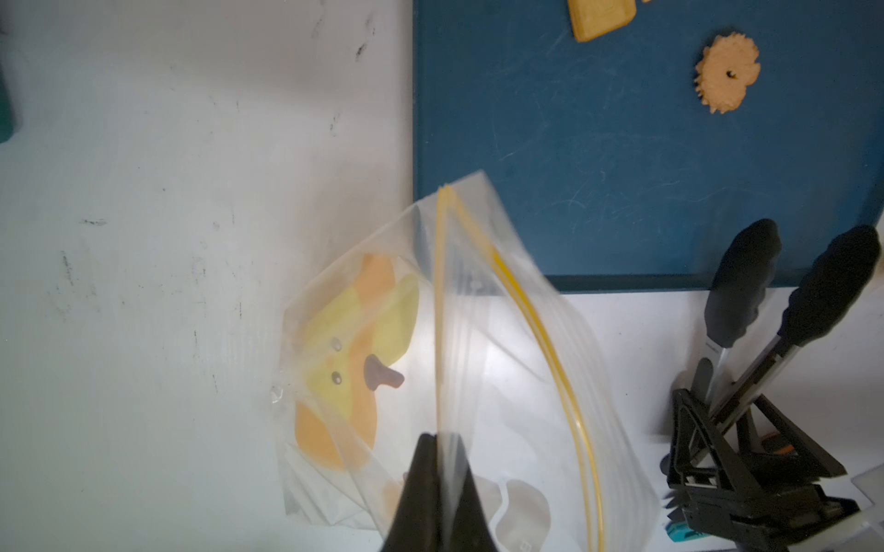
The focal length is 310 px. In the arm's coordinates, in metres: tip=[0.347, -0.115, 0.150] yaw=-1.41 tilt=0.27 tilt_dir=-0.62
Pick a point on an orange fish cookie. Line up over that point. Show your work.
Orange fish cookie: at (729, 70)
Where the gripper would land: (404, 297)
Offset right in the image ≈ 0.212 m
Offset up in the image ≈ 0.140 m
Image right, in the arm's axes = (cos(yaw), sin(yaw)) = (cos(-1.41), sin(-1.41)) = (0.160, -0.987)
Image up, in the arm's axes = (-sin(yaw), cos(yaw)) = (0.987, 0.160)
Move = offset right × image right + offset up × image up = 0.212 × (0.160, -0.987) + 0.140 × (0.987, 0.160) = (0.172, -0.187) m
New position = tip + move = (0.347, -0.115) + (0.172, -0.187) = (0.519, -0.302) m
Distance to move = √(0.172² + (-0.187)²) = 0.254 m
Lined up before the move (within 0.02 m)? 0.254 ≥ 0.02, so no
